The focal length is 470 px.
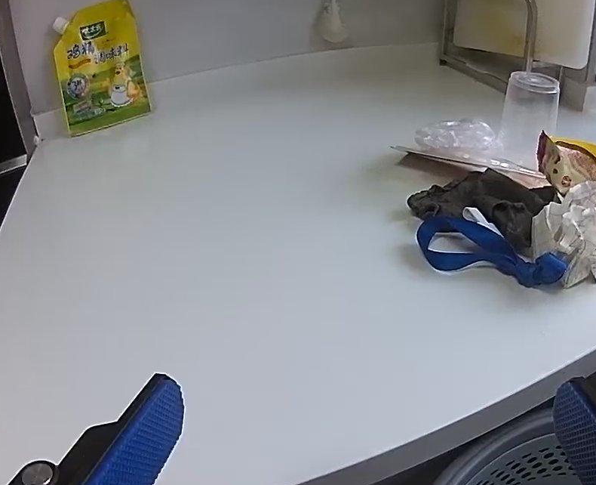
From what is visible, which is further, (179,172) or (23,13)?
(23,13)

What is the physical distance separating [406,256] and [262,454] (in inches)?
7.06

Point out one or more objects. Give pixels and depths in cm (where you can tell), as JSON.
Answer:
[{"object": "white counter", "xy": [219, 236], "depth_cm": 37.3}, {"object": "dark rag", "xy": [483, 198], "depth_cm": 34.4}, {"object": "snack wrapper", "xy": [588, 168], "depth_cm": 31.3}, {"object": "clear cup", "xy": [532, 107]}, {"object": "yellow pouch", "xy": [102, 69], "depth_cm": 58.4}, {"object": "blue strap", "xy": [475, 254], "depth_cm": 30.7}]

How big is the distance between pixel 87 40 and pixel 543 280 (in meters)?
0.63

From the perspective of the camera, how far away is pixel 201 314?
302mm

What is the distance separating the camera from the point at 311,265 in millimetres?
333

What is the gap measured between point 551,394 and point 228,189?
12.86 inches

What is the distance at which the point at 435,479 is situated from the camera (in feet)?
0.86

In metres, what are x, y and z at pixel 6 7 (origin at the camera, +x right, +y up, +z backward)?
(-0.420, 0.319, -0.490)

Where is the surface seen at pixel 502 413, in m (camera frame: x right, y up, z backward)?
(0.117, -0.101, -0.238)

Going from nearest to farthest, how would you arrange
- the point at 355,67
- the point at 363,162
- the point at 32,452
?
the point at 32,452
the point at 363,162
the point at 355,67

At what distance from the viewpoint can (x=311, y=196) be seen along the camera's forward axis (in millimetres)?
410

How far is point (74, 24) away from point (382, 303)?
569 millimetres

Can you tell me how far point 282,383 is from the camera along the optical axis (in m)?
0.25

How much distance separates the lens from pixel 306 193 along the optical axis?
1.355 feet

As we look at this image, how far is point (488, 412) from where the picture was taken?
9.02 inches

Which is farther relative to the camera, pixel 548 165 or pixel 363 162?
pixel 363 162

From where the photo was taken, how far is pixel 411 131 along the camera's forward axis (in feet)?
1.67
